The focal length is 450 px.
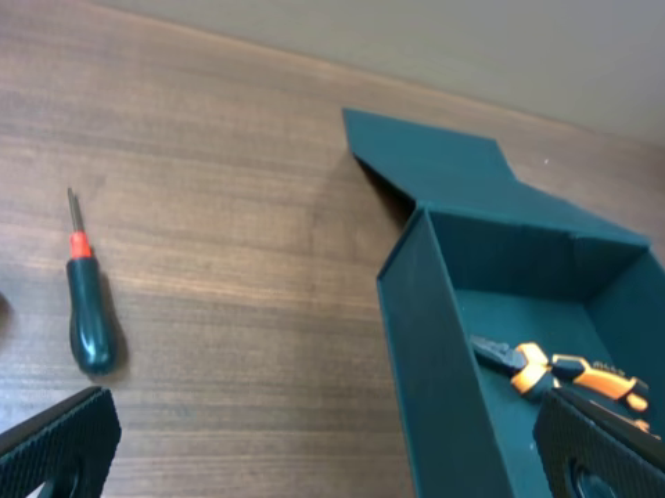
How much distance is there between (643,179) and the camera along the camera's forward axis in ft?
2.00

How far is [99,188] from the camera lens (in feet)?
1.07

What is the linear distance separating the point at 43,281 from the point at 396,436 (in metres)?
0.23

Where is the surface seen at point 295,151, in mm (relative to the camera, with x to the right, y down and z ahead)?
(-35, -92, 424)

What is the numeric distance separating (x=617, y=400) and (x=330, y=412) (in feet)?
0.70

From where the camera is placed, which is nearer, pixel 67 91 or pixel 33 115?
pixel 33 115

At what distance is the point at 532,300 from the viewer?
14.90 inches

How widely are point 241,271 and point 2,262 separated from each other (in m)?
0.14

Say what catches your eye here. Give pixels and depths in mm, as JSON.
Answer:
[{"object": "plain pale wall", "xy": [511, 40], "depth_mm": 563}]

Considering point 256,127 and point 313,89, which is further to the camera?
point 313,89

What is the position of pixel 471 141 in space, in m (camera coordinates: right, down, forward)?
(0.165, -0.128, 0.535)

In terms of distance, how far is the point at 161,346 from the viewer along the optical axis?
10.27 inches

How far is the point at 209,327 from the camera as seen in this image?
27.8 cm

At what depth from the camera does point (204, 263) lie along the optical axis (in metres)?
0.31

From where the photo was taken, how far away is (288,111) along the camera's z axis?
46.6 cm

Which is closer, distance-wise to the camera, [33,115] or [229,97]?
[33,115]

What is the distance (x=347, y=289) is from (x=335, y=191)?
10.8 centimetres

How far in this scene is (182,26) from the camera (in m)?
0.52
